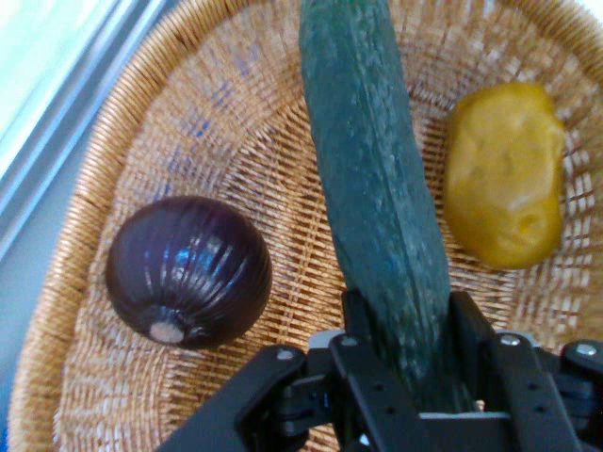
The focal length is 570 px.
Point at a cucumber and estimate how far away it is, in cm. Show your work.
Pixel: (377, 188)
Endpoints: (328, 217), (430, 194)
Apparent size = √((430 - 328)² + (217 - 194)²) = 105 px
Real size ≈ 3.2 cm
Distance = focal length × real size / apparent size = 570 × 3.2 / 105 = 17.4 cm
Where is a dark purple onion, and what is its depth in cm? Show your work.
Pixel: (189, 271)
Endpoints: (108, 255), (270, 289)
Apparent size = √((270 - 108)² + (289 - 255)²) = 166 px
Real size ≈ 7.7 cm
Distance = focal length × real size / apparent size = 570 × 7.7 / 166 = 26.4 cm
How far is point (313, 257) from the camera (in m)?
0.322
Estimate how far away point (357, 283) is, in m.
0.173
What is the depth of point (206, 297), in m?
0.255
